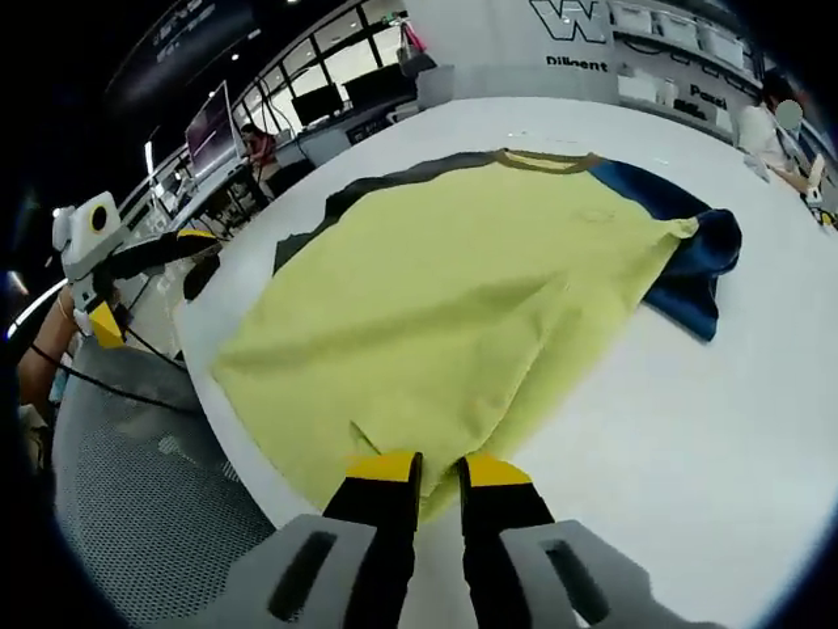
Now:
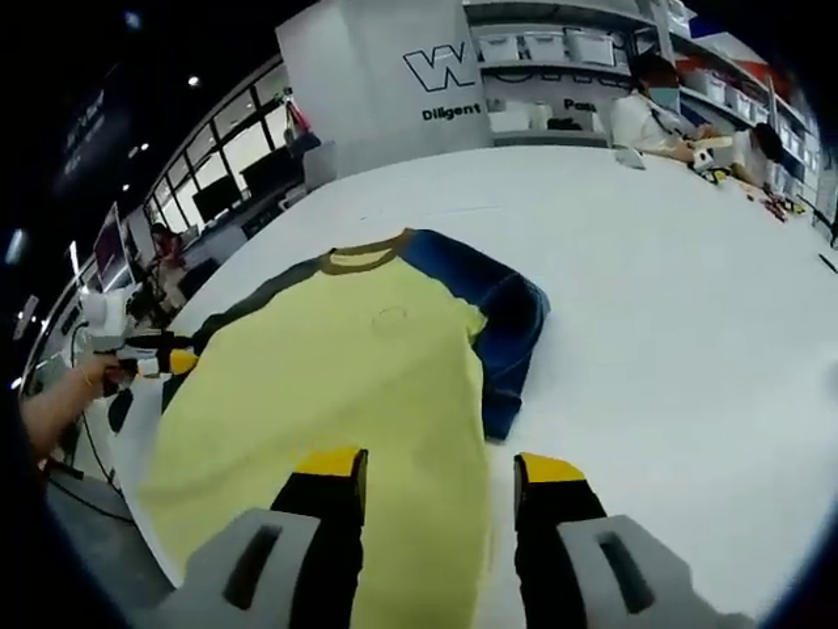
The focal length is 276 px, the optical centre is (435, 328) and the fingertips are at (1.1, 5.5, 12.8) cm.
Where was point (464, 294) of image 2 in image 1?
[662, 217]
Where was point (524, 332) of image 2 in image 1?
[727, 255]
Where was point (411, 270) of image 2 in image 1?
[604, 187]
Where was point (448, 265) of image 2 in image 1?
[641, 192]
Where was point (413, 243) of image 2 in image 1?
[601, 165]
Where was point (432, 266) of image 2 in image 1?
[626, 189]
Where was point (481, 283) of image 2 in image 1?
[676, 213]
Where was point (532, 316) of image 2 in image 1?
[737, 249]
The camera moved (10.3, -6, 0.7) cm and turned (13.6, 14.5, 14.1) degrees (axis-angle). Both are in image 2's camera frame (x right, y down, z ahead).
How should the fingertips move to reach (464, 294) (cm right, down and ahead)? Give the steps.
In image 1: (662, 217)
Lens distortion: too large to triangulate
Depth ≈ 22.5 cm
Right of the camera = (x - centre x) · depth / focal length = (464 - 435) · 22.5 / 276 = 2.4 cm
Down from the camera = (y - centre y) · depth / focal length = (294 - 328) · 22.5 / 276 = -2.8 cm
From the fingertips = (right, down, depth) - fingertips = (2.4, -2.8, 22.5) - (1.1, 5.5, 12.8) = (1.3, -8.3, 9.7) cm
Between the fingers? no
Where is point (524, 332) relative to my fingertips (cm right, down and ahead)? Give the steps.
In image 1: (727, 255)
Lens distortion: too large to triangulate
Depth ≈ 14.6 cm
Right of the camera ≈ 4.9 cm
Down from the camera ≈ 0.2 cm
From the fingertips = (right, down, depth) - fingertips = (4.9, 0.2, 14.6) - (1.1, 5.5, 12.8) = (3.8, -5.3, 1.8) cm
Between the fingers? no
